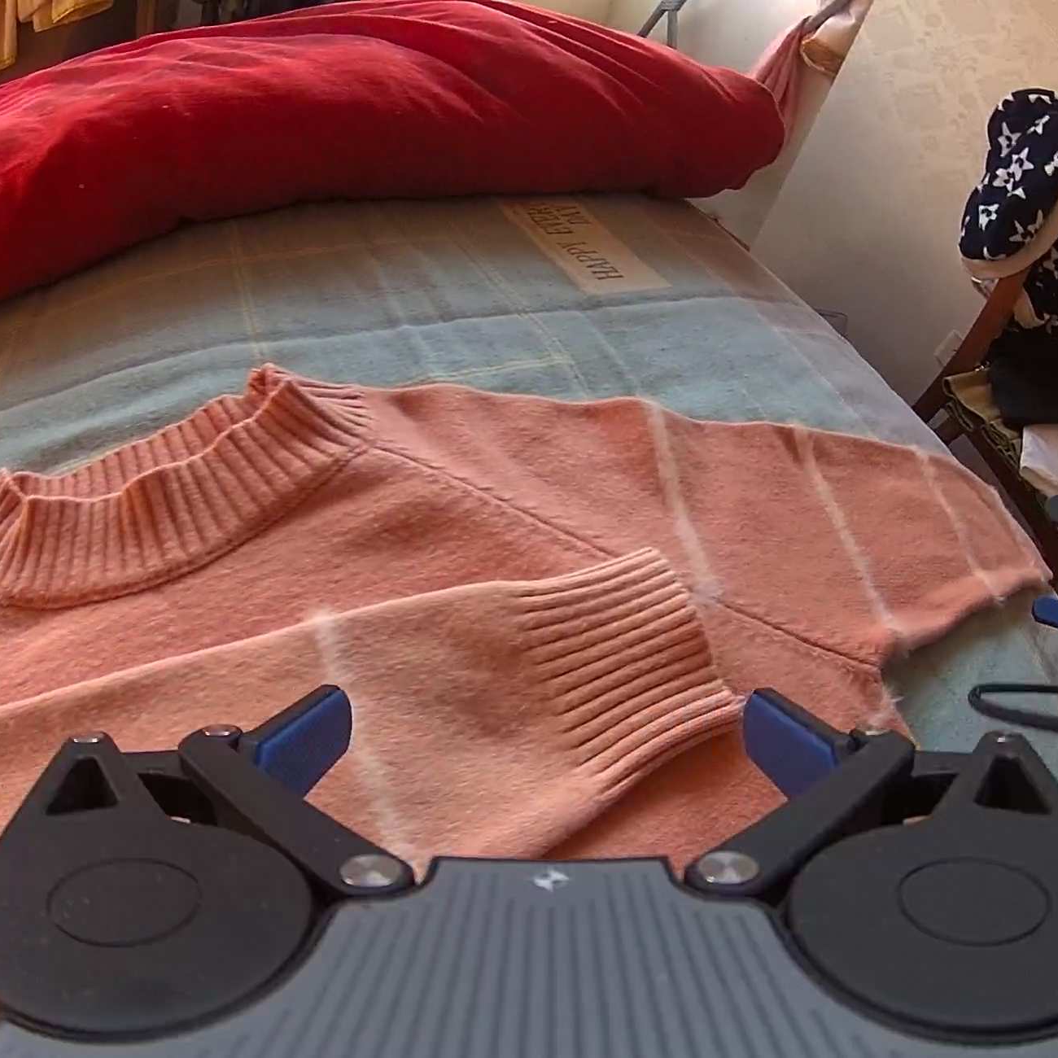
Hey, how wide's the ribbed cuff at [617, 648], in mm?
59
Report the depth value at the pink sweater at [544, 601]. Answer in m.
0.203
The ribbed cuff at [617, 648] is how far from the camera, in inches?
7.9
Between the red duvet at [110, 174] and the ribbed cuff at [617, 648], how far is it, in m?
0.386
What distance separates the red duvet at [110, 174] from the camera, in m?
0.238
